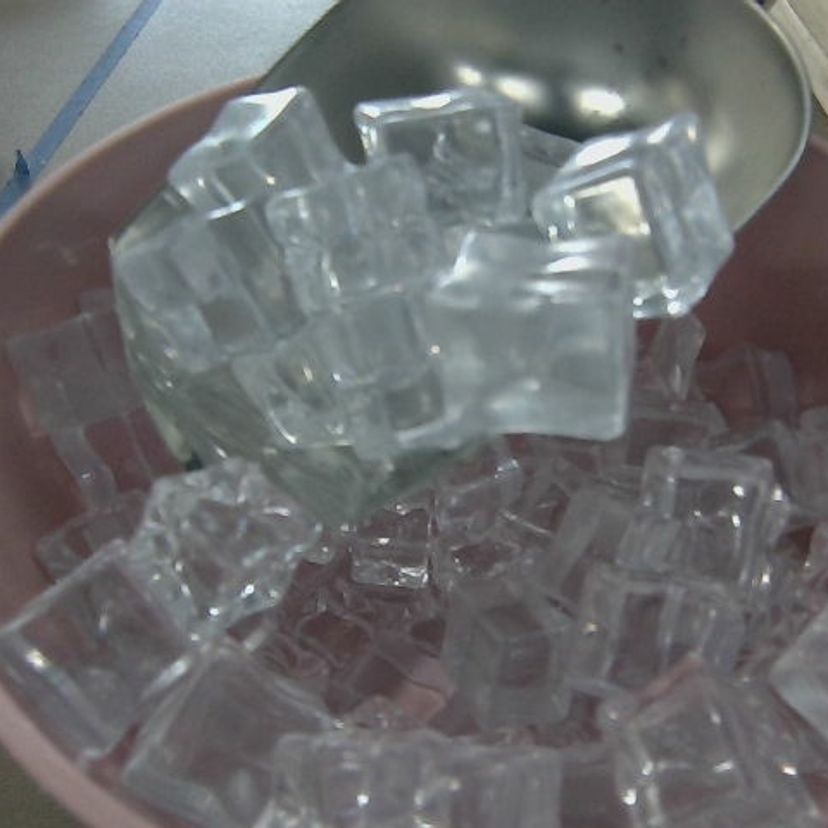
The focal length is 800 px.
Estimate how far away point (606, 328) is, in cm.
9.3
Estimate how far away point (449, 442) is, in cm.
10.0
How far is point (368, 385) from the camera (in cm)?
10.1
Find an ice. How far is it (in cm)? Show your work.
Pixel: (640, 185)
Opposite edges: (587, 142), (719, 266)
Size in pixels = √((719 - 587)² + (266 - 142)²) = 181 px
Physical size ≈ 2.7 cm
Distance = focal length · physical size / size in pixels = 800 · 2.7 / 181 = 11.9 cm
